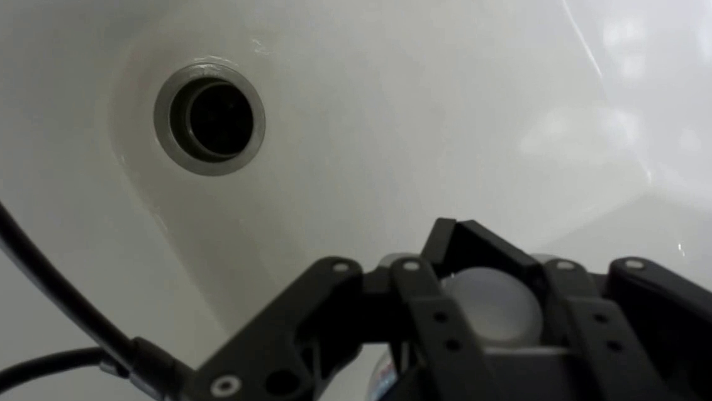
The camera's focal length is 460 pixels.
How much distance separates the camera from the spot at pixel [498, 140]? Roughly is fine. 18 in
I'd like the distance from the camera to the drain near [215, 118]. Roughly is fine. 19 in
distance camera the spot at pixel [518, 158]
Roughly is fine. 18 in
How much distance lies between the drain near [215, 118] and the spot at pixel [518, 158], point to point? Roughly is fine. 12 in
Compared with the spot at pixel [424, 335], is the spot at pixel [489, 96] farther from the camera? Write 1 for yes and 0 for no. 1
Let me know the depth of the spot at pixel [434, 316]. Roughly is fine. 4 in
